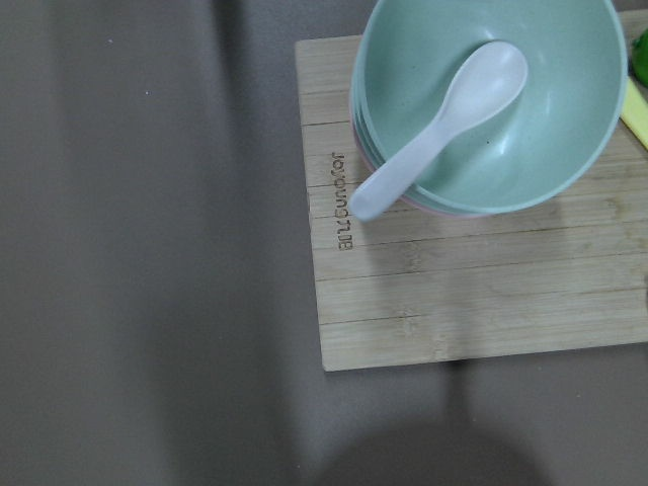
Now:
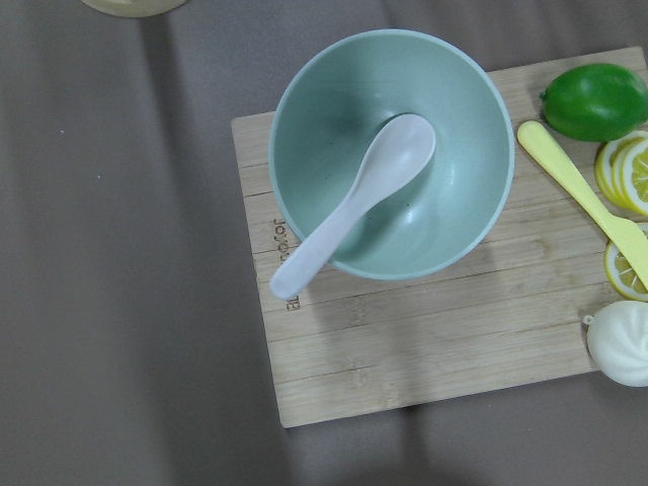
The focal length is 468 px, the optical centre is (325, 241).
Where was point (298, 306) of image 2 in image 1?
[350, 246]
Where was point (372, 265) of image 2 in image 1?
[453, 197]
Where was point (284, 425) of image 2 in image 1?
[325, 368]
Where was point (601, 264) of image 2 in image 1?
out of view
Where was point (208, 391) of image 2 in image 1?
[247, 327]
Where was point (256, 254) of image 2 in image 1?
[311, 188]
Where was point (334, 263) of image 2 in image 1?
[417, 188]
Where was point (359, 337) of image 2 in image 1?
[413, 284]
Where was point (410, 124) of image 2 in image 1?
[502, 51]
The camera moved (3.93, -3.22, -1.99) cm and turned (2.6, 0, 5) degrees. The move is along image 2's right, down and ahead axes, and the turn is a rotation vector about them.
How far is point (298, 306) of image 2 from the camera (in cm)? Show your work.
Same point in image 1: (350, 246)
Lens distortion: small
With the camera's turn undone = (350, 246) rotated by (-2.6, 0, -5) degrees = (351, 265)
Parallax in x = 351 - 298 = 53 px
Pixels from centre = 351 - 325 = 26 px
Depth = (focal length * move right - pixels from centre * move ahead) / parallax = (468 * 3.93 - 26 * (-1.99)) / 53 = (1839.24 - (-51.74)) / 53 = 1890.98 / 53 = 35.7 cm
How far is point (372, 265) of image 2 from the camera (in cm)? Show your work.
Same point in image 1: (453, 197)
Lens distortion: small
With the camera's turn undone = (453, 197) rotated by (-2.6, 0, -5) degrees = (449, 207)
Parallax in x = 449 - 372 = 77 px
Pixels from centre = 449 - 325 = 124 px
Depth = (focal length * move right - pixels from centre * move ahead) / parallax = (468 * 3.93 - 124 * (-1.99)) / 77 = (1839.24 - (-246.76)) / 77 = 2086 / 77 = 27.1 cm
